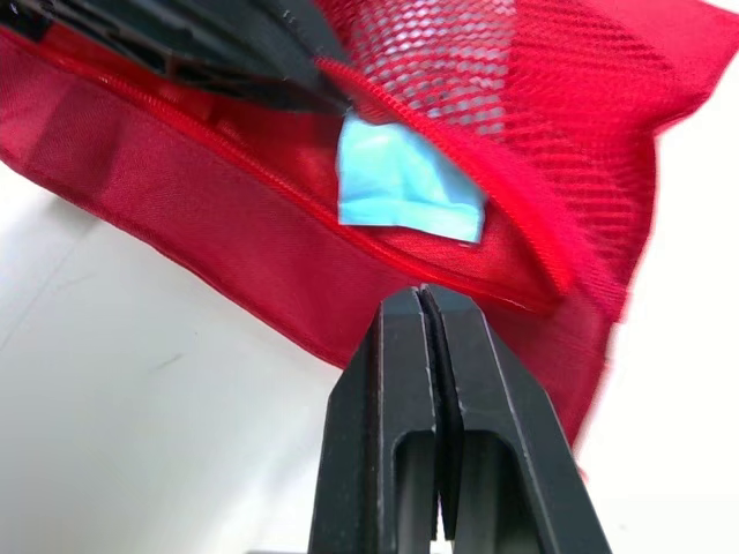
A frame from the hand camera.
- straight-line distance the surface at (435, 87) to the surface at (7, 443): 15.2 cm
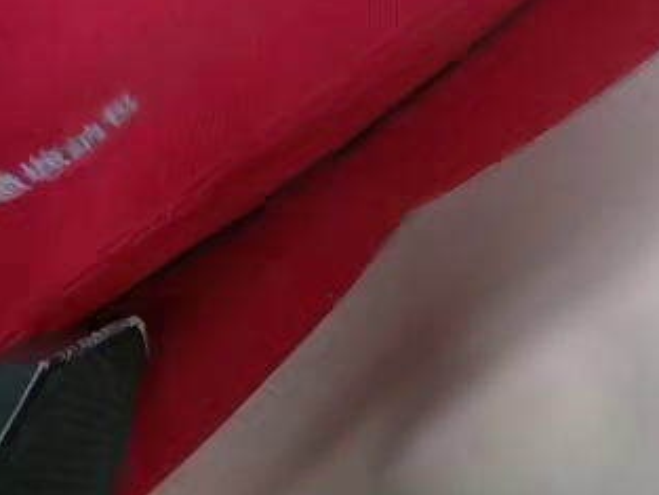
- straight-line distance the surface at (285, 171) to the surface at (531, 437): 6.2 cm
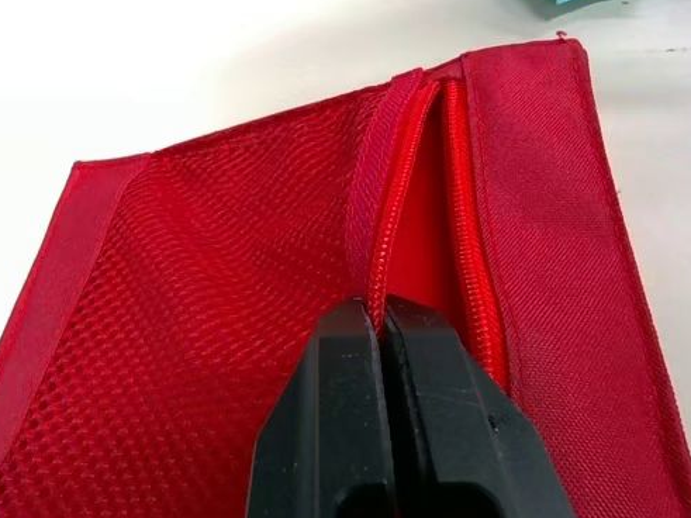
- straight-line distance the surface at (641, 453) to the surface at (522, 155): 6.8 cm
